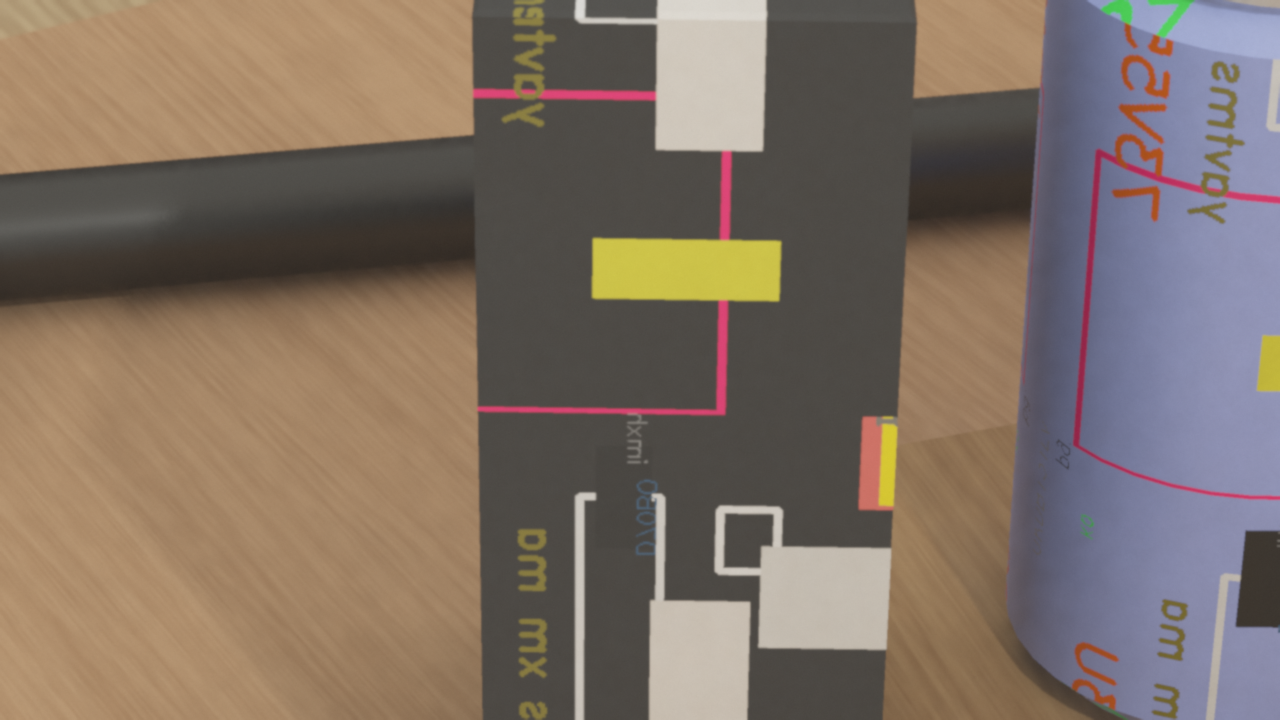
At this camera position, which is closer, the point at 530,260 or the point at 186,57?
the point at 530,260

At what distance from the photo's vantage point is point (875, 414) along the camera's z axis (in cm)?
55.8

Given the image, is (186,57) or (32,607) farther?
(186,57)

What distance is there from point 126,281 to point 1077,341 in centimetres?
22.2

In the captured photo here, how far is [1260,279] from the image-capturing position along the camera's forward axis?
0.603 metres

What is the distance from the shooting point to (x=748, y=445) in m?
0.561

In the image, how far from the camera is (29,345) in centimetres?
76.2

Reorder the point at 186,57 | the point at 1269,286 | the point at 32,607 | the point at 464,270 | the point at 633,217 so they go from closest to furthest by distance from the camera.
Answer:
the point at 633,217 < the point at 1269,286 < the point at 32,607 < the point at 464,270 < the point at 186,57

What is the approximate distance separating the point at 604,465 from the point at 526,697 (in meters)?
0.042

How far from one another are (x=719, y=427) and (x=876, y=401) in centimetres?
2.3

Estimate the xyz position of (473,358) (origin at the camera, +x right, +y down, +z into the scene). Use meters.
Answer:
(-0.032, 0.000, 0.759)

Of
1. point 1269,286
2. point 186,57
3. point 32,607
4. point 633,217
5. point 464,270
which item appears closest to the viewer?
point 633,217

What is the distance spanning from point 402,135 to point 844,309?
0.302m

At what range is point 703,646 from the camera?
579mm

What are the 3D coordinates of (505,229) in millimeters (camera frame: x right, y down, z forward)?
(-18, -18, 543)

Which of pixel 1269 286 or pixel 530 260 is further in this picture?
pixel 1269 286

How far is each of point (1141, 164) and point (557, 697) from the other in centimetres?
12.1

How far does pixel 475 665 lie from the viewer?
673 mm

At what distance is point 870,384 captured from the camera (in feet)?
1.821

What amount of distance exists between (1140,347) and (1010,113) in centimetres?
18.4

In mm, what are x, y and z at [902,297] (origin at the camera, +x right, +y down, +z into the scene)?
(36, -9, 548)

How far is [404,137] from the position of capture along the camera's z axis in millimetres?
836

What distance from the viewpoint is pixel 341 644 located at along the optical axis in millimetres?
678
